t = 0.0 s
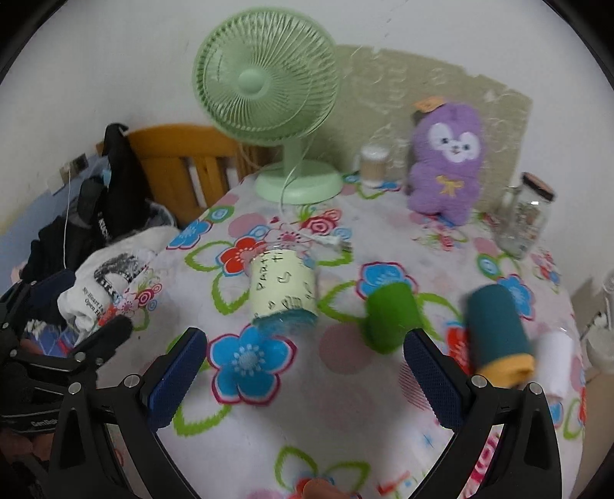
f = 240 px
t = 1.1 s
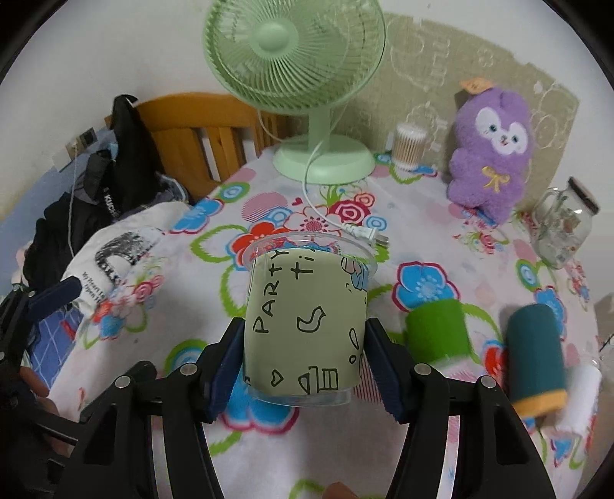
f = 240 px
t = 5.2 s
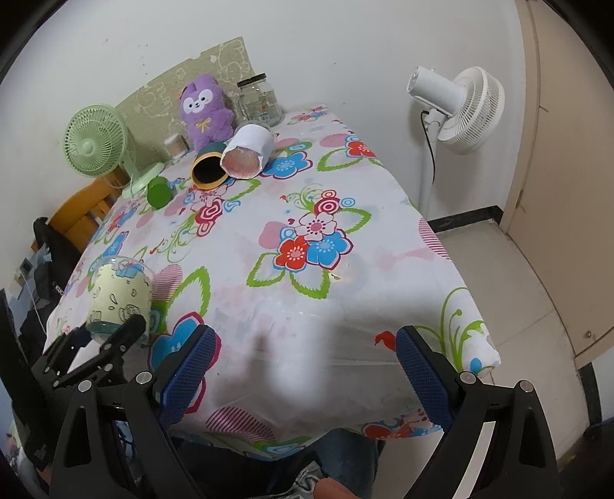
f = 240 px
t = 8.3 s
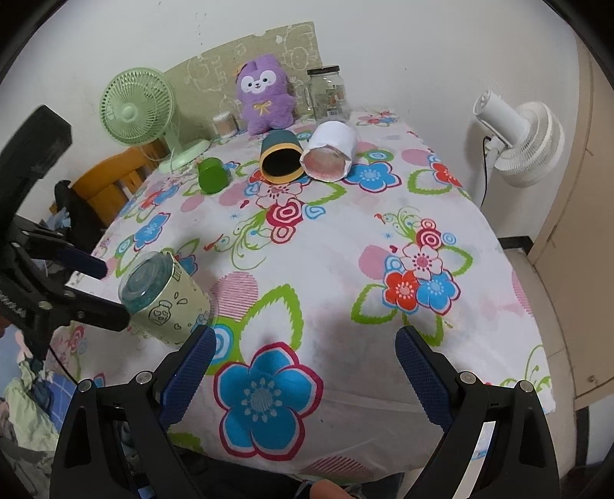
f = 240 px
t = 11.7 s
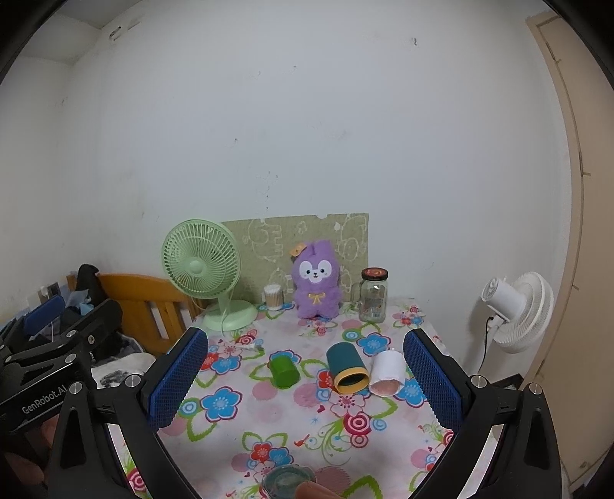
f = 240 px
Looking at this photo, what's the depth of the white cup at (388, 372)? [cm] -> 36.1 cm
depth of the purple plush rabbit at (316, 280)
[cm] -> 65.4 cm
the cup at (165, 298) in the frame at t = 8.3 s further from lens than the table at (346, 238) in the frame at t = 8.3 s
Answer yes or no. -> no
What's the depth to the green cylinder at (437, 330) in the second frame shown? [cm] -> 14.6 cm
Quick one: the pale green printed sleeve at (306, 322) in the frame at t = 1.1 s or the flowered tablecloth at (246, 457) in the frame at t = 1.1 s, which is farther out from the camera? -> the flowered tablecloth
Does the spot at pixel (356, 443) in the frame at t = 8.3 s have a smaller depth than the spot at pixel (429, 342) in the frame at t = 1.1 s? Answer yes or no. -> yes
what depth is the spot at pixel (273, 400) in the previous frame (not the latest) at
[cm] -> 14.8 cm
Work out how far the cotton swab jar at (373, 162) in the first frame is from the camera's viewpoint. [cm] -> 40.7 cm
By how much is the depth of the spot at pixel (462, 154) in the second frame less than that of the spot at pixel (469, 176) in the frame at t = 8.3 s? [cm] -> 39.8 cm
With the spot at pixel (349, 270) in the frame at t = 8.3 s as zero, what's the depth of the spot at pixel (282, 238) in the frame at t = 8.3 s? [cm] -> 4.5 cm
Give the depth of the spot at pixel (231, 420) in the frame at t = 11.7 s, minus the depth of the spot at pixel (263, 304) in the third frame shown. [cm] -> 15.7 cm
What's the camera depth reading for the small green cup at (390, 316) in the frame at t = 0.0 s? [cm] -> 19.1 cm
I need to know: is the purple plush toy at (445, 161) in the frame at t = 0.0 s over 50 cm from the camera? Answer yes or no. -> no
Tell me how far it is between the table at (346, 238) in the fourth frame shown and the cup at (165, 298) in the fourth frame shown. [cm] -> 17.3 cm
